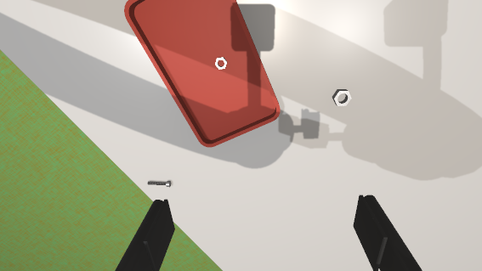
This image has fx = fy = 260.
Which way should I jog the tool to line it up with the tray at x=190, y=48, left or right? left
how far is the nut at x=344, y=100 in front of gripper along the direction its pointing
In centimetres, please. 22.0 centimetres
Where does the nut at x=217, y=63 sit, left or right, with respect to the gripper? left
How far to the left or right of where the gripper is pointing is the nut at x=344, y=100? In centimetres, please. right: 11.0 centimetres
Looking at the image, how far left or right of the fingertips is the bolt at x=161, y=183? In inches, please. left: 5.8 inches
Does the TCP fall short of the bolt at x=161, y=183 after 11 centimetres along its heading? yes
